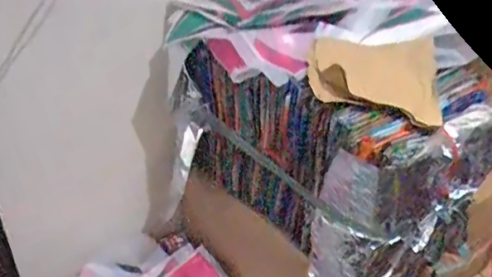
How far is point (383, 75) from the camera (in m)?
0.828
